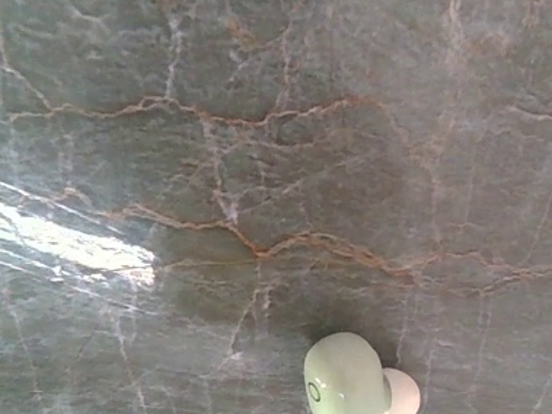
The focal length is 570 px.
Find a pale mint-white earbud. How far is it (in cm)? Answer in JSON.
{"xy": [354, 395], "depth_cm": 10.8}
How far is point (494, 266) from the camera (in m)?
0.115
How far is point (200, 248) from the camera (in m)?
0.102
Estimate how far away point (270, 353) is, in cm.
11.5
